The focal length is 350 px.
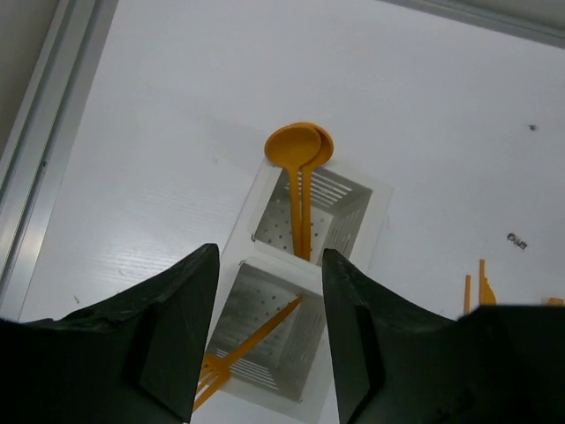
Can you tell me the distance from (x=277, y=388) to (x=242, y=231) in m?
0.116

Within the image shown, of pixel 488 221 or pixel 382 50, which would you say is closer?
pixel 488 221

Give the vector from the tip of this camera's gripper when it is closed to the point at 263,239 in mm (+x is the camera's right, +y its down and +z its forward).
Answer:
(-14, 9, 217)

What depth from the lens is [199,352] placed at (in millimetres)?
116

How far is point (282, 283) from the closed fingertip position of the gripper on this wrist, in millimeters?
148

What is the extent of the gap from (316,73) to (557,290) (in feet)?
1.341

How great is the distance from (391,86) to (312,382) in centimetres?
38.1

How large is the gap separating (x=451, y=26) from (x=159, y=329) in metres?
0.580

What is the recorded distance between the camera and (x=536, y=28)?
0.523 m

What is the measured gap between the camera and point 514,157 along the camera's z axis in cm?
46.3

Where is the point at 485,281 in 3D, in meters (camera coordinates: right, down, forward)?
(0.247, 0.080, 0.417)

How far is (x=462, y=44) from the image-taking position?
1.614ft

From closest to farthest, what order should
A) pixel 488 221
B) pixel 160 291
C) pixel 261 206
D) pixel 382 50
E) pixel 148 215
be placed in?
pixel 160 291, pixel 261 206, pixel 148 215, pixel 488 221, pixel 382 50

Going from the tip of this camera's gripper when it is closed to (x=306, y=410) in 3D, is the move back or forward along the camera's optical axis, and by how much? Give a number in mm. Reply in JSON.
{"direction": "forward", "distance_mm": 88}

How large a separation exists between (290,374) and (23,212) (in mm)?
329

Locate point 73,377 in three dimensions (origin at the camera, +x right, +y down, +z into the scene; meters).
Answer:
(-0.032, 0.025, 0.053)

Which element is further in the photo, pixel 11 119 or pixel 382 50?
pixel 382 50

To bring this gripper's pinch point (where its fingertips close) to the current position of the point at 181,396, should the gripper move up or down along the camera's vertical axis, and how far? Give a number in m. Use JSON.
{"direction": "down", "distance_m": 0.034}

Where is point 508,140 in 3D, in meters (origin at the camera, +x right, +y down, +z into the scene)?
(0.307, -0.101, 0.468)

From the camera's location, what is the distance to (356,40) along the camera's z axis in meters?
0.465

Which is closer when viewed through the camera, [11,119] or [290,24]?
[11,119]

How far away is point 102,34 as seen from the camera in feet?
1.397

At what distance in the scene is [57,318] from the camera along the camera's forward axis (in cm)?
34.0

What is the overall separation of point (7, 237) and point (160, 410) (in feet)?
1.262

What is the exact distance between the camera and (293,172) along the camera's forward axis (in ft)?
0.884

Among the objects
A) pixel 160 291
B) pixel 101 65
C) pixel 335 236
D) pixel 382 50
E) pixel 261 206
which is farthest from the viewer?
pixel 382 50

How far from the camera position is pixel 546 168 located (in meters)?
0.468
